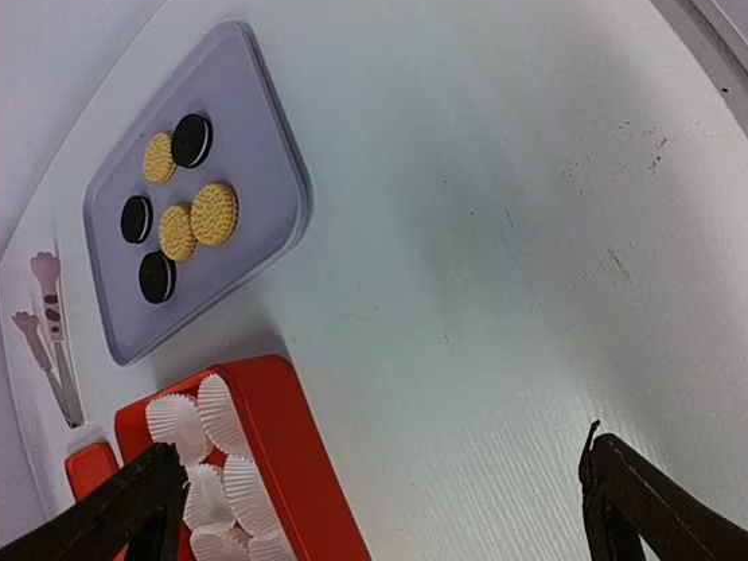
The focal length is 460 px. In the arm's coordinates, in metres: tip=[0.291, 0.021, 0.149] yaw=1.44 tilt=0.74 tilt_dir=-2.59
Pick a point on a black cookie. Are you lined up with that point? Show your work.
Black cookie: pixel (194, 133)
Spot straight below the gripper: (530, 360)
Gap right in the picture ~ -0.258 m
Gap up in the picture ~ 0.167 m
Picture right, in the arm's axes = (cos(yaw), sin(yaw)) = (cos(1.44), sin(1.44)) = (0.130, 0.991)
Picture up, in the arm's axes = (-sin(yaw), cos(yaw)) = (-0.991, 0.130)
Move = gap right * picture right + gap up * picture up = -0.258 * (0.130, 0.991) + 0.167 * (-0.991, 0.130) = (-0.199, -0.234) m
Target = tip + move = (0.291, 0.021) + (-0.199, -0.234) = (0.092, -0.213) m
Distance to move = sqrt((-0.199)**2 + (-0.234)**2) = 0.307 m
Lined up (within 0.02 m)? 0.307 >= 0.02, so no
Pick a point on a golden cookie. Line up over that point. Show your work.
Golden cookie: pixel (214, 205)
Spot straight below the gripper: (530, 360)
Gap right in the picture ~ -0.224 m
Gap up in the picture ~ 0.103 m
Picture right, in the arm's axes = (cos(yaw), sin(yaw)) = (cos(1.44), sin(1.44)) = (0.130, 0.991)
Picture up, in the arm's axes = (-sin(yaw), cos(yaw)) = (-0.991, 0.130)
Move = gap right * picture right + gap up * picture up = -0.224 * (0.130, 0.991) + 0.103 * (-0.991, 0.130) = (-0.131, -0.209) m
Target = tip + move = (0.291, 0.021) + (-0.131, -0.209) = (0.160, -0.188) m
Distance to move = sqrt((-0.131)**2 + (-0.209)**2) = 0.247 m
Lined up before the move (within 0.02 m)? 0.247 >= 0.02, so no
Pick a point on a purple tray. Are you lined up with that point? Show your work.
Purple tray: pixel (221, 82)
Spot straight below the gripper: (530, 360)
Gap right in the picture ~ -0.237 m
Gap up in the picture ~ 0.210 m
Picture right, in the arm's axes = (cos(yaw), sin(yaw)) = (cos(1.44), sin(1.44)) = (0.130, 0.991)
Picture up, in the arm's axes = (-sin(yaw), cos(yaw)) = (-0.991, 0.130)
Move = gap right * picture right + gap up * picture up = -0.237 * (0.130, 0.991) + 0.210 * (-0.991, 0.130) = (-0.239, -0.208) m
Target = tip + move = (0.291, 0.021) + (-0.239, -0.208) = (0.052, -0.187) m
Distance to move = sqrt((-0.239)**2 + (-0.208)**2) = 0.317 m
Lined up (within 0.02 m)? 0.317 >= 0.02, so no
